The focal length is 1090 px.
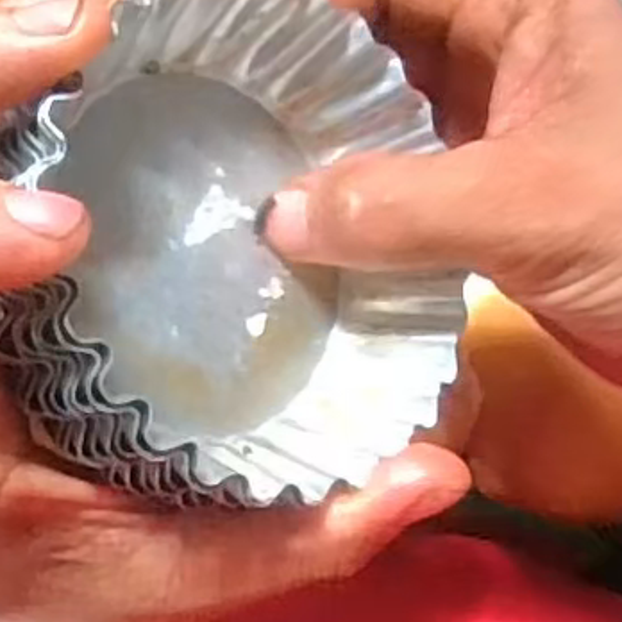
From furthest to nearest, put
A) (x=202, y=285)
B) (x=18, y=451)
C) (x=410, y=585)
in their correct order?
(x=410, y=585), (x=202, y=285), (x=18, y=451)

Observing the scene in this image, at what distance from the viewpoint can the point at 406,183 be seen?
0.710 ft

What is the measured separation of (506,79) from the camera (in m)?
0.234

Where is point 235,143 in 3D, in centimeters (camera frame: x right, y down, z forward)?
(-1.7, -3.6, 23.6)

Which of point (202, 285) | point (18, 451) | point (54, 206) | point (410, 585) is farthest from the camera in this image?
point (410, 585)

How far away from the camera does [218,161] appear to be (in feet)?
0.761

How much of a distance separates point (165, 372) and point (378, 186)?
56 mm

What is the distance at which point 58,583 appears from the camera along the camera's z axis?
0.215 meters

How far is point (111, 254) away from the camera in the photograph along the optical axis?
8.30 inches

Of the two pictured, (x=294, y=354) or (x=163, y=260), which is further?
(x=294, y=354)

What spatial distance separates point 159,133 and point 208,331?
42mm

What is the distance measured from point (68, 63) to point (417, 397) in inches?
3.98

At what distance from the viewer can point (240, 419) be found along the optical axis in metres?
0.228

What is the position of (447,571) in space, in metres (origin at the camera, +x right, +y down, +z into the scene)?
(0.044, 0.085, 0.361)

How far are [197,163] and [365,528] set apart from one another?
8.2 centimetres

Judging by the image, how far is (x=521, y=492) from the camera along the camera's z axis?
0.381m

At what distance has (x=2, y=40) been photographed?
17.3cm

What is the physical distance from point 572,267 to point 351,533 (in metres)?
0.066

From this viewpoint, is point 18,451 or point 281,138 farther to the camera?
point 281,138

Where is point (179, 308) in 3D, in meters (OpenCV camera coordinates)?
(-0.027, -0.001, 0.219)

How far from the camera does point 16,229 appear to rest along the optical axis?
6.38 inches

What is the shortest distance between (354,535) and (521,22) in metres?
0.112

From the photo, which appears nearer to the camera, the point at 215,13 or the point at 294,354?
the point at 215,13
